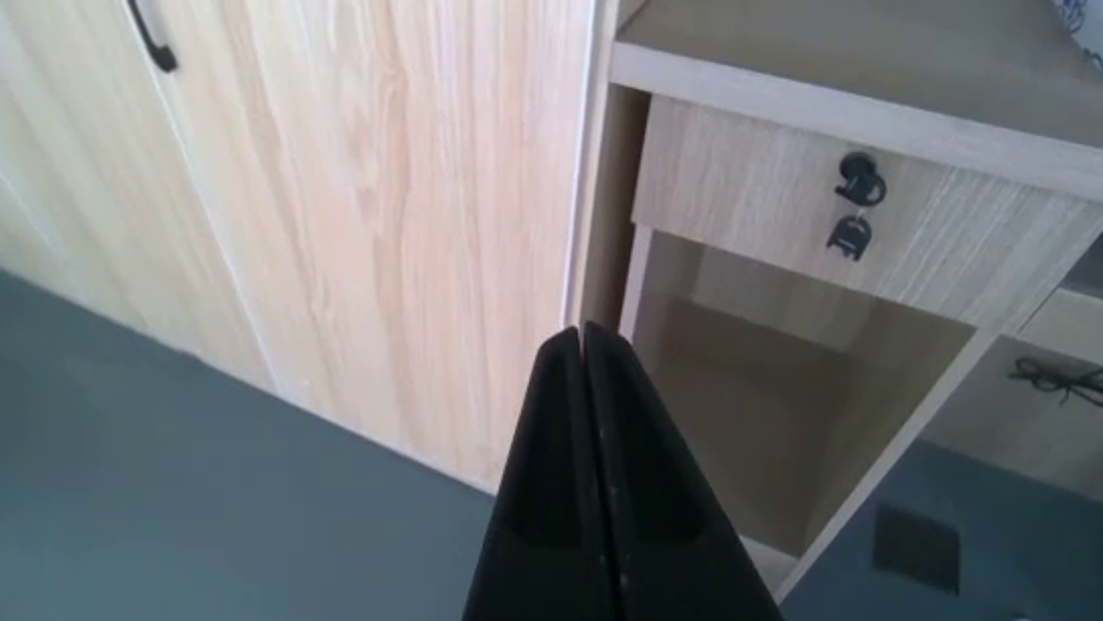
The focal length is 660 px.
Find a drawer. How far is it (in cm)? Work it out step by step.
Position in the image: (982, 240)
Opposite edges: (643, 164), (1065, 271)
Span in pixels = sqrt((1065 - 643)**2 + (271 - 164)**2) = 435 px
Real span ~ 30.0 cm
Distance from the camera = focal length * real span / span in pixels = 660 * 30.0 / 435 = 45.5 cm
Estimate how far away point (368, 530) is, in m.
1.049
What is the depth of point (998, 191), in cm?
42.2
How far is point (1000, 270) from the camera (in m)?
0.462
